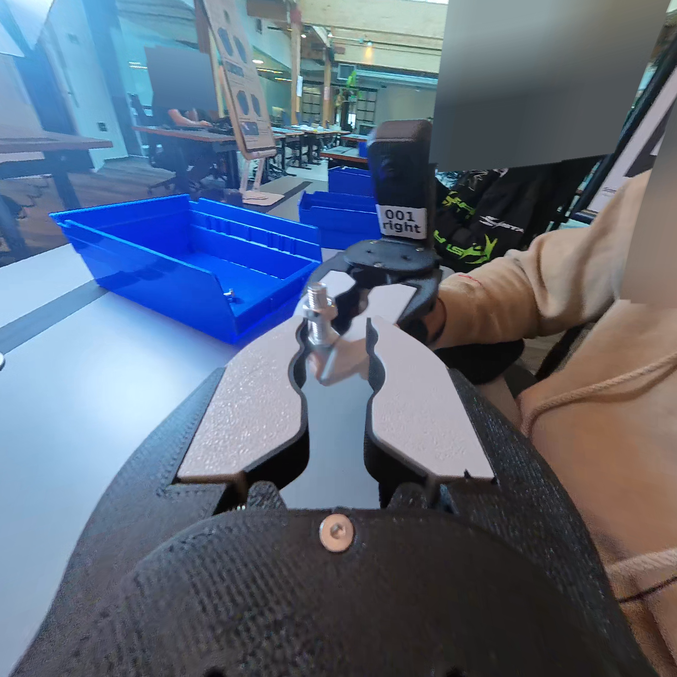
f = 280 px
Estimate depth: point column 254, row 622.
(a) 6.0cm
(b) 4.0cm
(b) 4.0cm
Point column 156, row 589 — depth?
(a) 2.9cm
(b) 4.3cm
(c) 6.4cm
(b) 4.3cm
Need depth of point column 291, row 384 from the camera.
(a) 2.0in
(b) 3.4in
(b) 3.4in
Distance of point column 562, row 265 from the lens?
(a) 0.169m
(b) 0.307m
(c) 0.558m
(b) 0.307m
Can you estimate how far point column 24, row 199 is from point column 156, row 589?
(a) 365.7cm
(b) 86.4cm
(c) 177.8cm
(a) 365.7cm
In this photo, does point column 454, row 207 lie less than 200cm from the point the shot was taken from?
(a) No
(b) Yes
(b) Yes
